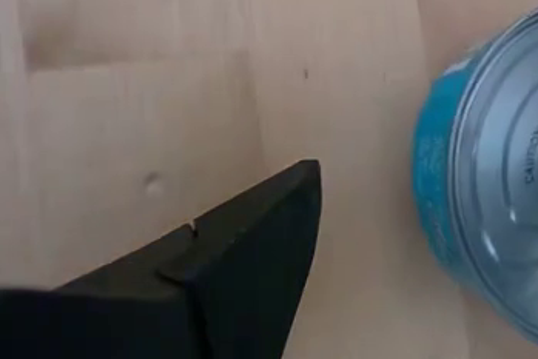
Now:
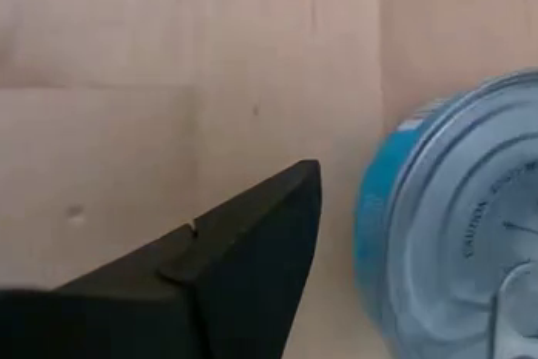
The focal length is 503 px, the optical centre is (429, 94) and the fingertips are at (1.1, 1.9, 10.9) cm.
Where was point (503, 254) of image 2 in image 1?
out of view
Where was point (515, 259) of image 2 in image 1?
out of view
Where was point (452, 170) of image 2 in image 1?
[505, 103]
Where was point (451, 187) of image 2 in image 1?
[506, 119]
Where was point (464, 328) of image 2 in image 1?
[536, 252]
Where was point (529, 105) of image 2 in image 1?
out of view
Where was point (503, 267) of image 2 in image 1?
out of view
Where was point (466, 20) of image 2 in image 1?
out of view
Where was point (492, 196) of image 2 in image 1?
out of view
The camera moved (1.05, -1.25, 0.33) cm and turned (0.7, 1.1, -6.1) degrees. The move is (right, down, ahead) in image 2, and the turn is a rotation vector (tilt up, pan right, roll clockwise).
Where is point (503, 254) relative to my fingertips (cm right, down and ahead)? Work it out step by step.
In image 1: out of view, so can't triangulate
Depth ≈ 11.0 cm
Right of the camera = (x − centre x) × depth / focal length = (503 − 429) × 11.0 / 503 = 1.6 cm
Down from the camera = (y − centre y) × depth / focal length = (254 − 94) × 11.0 / 503 = 3.5 cm
Offset = (right, down, depth) − fingertips = (1.6, 3.5, 11.0) − (1.1, 1.9, 10.9) = (0.5, 1.6, 0.1) cm
Would closing now pinch that exact spot? maybe
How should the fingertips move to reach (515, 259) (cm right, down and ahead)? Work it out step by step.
In image 1: out of view, so can't triangulate
Depth ≈ 11.2 cm
Right of the camera = (x − centre x) × depth / focal length = (515 − 429) × 11.2 / 503 = 1.9 cm
Down from the camera = (y − centre y) × depth / focal length = (259 − 94) × 11.2 / 503 = 3.7 cm
Offset = (right, down, depth) − fingertips = (1.9, 3.7, 11.2) − (1.1, 1.9, 10.9) = (0.8, 1.8, 0.3) cm
Would closing now pinch that exact spot? no
